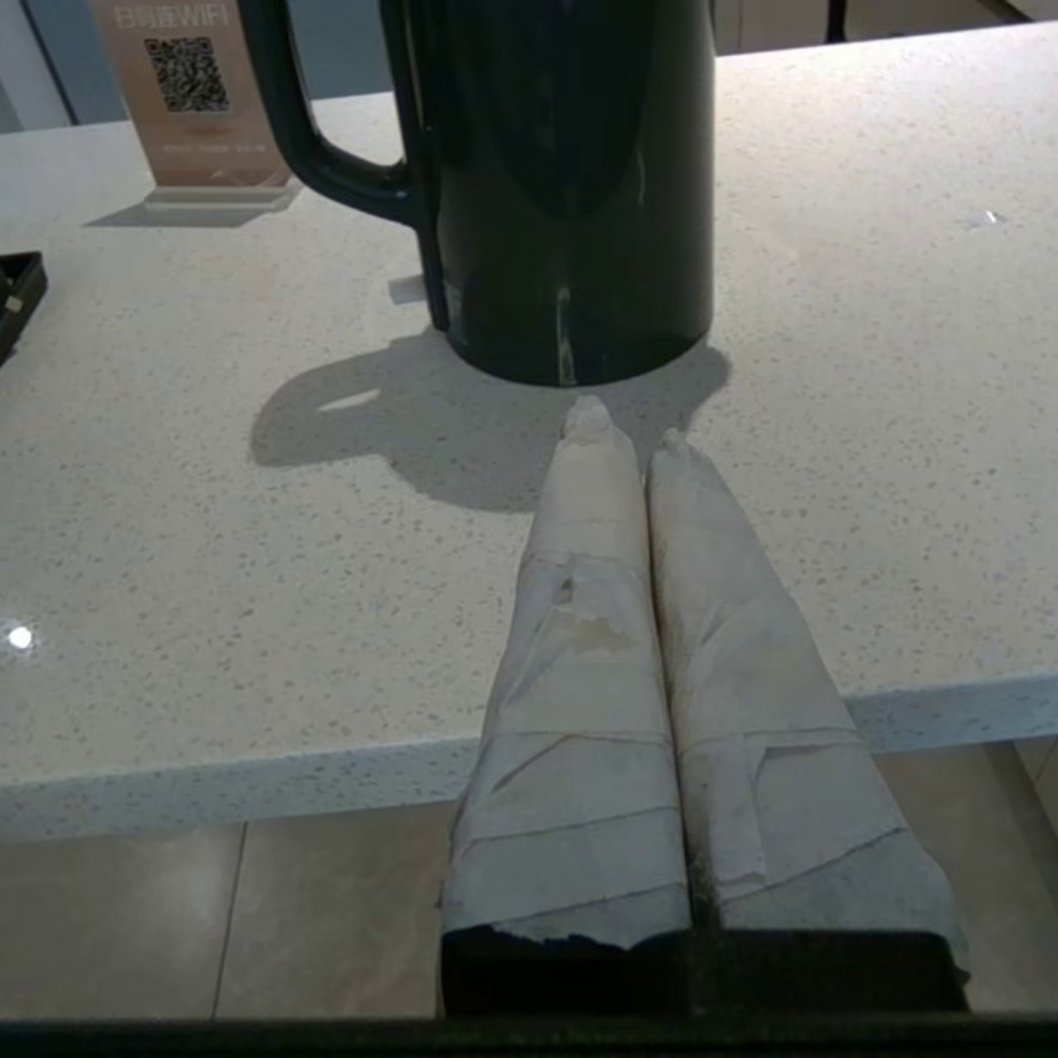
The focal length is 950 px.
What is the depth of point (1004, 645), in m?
0.328
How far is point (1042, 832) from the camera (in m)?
1.102
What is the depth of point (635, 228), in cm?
39.8
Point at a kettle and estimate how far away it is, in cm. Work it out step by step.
Position in the image: (570, 178)
Edges: (319, 193), (713, 193)
Size in pixels = 713 − 319 = 394 px
Actual size ≈ 17.2 cm
Distance = focal length × actual size / size in pixels = 950 × 17.2 / 394 = 41.5 cm
